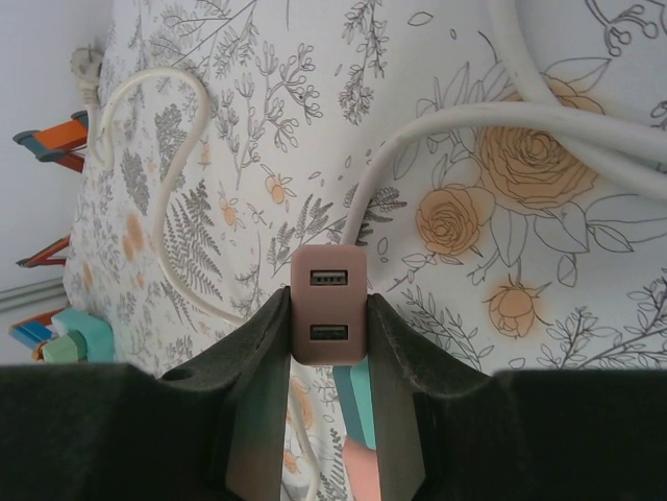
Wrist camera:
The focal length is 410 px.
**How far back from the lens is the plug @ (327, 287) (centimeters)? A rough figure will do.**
13

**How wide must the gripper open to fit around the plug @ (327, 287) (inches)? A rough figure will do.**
1

